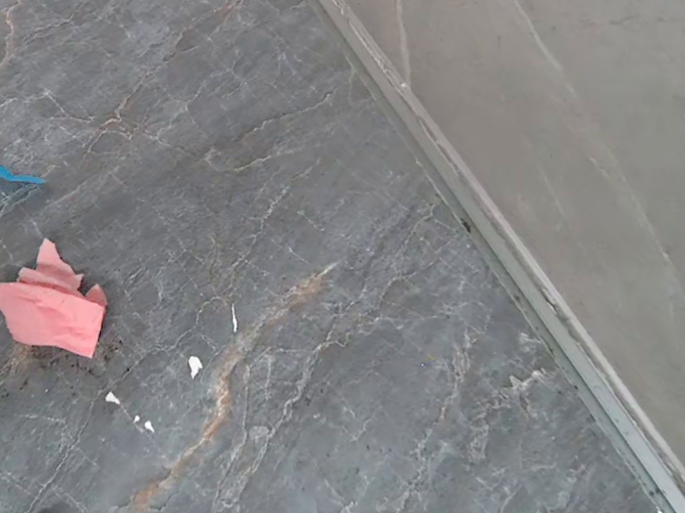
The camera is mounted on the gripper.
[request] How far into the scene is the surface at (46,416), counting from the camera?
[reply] ~316 mm
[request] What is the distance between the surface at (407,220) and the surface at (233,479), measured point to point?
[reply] ~175 mm
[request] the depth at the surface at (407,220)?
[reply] ~401 mm
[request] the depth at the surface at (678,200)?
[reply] ~353 mm
